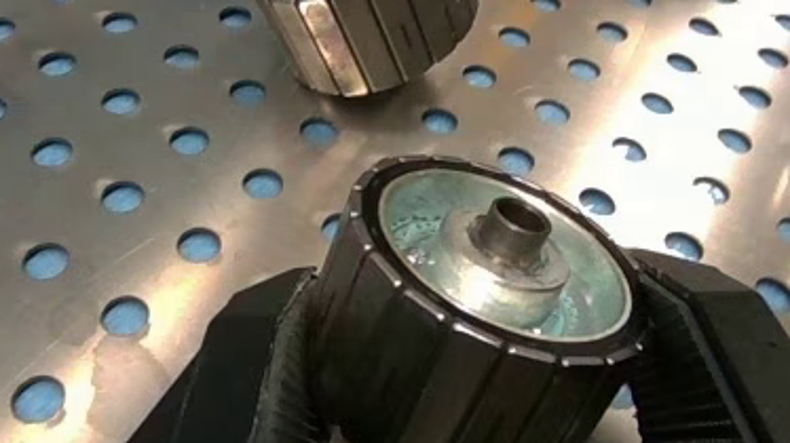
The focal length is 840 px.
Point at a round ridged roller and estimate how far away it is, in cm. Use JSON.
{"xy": [480, 313], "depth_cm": 8.3}
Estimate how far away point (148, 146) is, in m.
0.14
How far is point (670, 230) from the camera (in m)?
0.14
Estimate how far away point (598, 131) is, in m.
0.16
